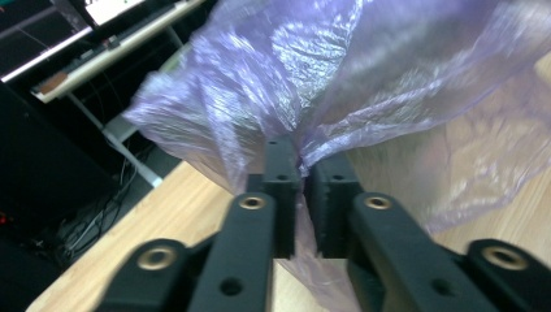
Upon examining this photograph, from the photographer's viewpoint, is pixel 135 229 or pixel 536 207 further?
pixel 135 229

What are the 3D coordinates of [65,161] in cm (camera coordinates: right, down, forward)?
(-107.7, 2.9, 143.5)

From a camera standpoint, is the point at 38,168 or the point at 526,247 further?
the point at 38,168

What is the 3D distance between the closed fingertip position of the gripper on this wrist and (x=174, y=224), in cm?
33.5

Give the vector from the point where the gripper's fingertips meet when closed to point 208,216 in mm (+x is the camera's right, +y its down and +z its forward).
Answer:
(-100, 74, 268)

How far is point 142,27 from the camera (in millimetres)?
1550

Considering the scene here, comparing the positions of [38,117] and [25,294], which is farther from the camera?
[38,117]

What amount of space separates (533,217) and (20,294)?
160.9 cm

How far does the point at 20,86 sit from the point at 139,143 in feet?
2.486

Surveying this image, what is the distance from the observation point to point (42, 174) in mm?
1447

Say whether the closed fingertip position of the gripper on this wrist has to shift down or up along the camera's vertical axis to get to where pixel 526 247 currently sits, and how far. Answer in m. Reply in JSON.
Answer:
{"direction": "down", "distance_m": 0.062}

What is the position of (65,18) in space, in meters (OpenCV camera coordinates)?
(-1.114, -0.730, 1.485)

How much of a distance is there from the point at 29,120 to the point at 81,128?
0.360m

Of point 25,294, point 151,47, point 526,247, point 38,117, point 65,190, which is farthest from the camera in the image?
point 151,47

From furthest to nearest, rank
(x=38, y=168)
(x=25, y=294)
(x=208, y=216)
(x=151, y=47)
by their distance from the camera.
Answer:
(x=151, y=47)
(x=38, y=168)
(x=25, y=294)
(x=208, y=216)

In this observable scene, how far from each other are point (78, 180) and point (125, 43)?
77.5cm

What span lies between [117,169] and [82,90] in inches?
20.73

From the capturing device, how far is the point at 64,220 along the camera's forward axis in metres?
1.749

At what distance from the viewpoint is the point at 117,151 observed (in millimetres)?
1836

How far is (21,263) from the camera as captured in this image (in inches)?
44.89

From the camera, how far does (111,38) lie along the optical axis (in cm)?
163.5

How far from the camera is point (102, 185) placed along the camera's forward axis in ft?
5.210

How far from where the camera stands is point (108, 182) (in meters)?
1.587

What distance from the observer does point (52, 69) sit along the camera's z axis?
1.471 m

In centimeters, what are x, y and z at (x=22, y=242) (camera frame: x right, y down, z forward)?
(-126.9, 43.3, 140.6)

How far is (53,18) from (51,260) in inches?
48.10

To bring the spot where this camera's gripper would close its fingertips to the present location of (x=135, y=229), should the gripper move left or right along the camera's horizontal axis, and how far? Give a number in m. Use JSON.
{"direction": "left", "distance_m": 0.221}
